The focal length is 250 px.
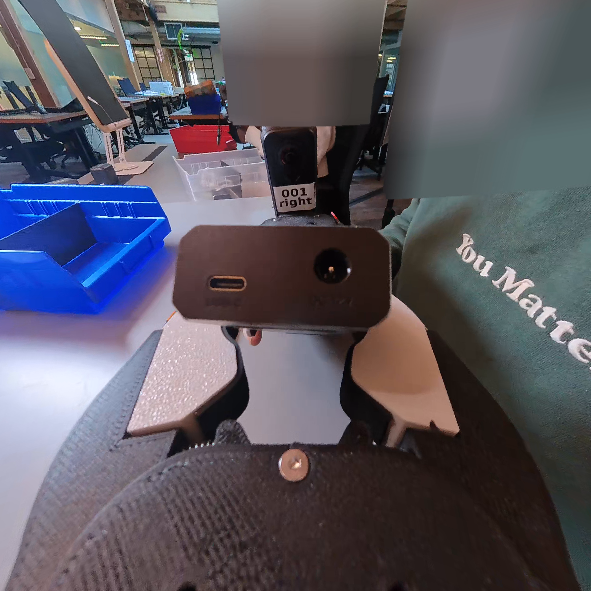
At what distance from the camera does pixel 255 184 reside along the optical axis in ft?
2.35

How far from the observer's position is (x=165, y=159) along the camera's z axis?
1.18m

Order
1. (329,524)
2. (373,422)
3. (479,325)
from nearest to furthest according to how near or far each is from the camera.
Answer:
1. (329,524)
2. (373,422)
3. (479,325)

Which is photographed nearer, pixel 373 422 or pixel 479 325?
pixel 373 422

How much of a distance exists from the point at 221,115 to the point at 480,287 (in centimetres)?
281.4

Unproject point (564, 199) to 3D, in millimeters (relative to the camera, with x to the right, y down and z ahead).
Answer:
(154, -55, 142)

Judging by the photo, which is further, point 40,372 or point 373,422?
point 40,372

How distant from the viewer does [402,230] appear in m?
0.32

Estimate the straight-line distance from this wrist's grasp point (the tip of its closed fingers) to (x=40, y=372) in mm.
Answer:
306

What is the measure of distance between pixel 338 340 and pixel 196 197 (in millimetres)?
592

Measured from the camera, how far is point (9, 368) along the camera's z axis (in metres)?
0.27

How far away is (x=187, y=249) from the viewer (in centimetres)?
6.1

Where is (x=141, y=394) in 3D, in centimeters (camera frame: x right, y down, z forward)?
(-4.2, 2.7, 6.7)

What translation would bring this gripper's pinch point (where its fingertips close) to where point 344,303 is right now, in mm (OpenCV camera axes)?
(12, 11, -86)

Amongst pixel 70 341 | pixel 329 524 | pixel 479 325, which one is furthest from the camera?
pixel 70 341

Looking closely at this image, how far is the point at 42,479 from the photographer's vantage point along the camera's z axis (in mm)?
191

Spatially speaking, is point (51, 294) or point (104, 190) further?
point (104, 190)

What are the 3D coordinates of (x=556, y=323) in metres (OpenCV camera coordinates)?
(0.147, 0.016, 0.140)

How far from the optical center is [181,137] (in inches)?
49.59

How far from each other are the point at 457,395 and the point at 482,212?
187 millimetres

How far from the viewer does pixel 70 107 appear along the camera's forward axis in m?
2.66

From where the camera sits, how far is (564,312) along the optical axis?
0.448 feet

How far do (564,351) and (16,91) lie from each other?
5.39 meters

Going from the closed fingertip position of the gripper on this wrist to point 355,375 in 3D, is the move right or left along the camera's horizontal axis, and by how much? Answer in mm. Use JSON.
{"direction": "right", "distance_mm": 18}

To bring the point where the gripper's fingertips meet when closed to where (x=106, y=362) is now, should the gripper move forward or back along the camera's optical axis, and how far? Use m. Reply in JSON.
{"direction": "forward", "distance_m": 0.127}

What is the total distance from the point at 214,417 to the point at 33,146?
3964mm

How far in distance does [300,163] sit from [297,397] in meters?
0.21
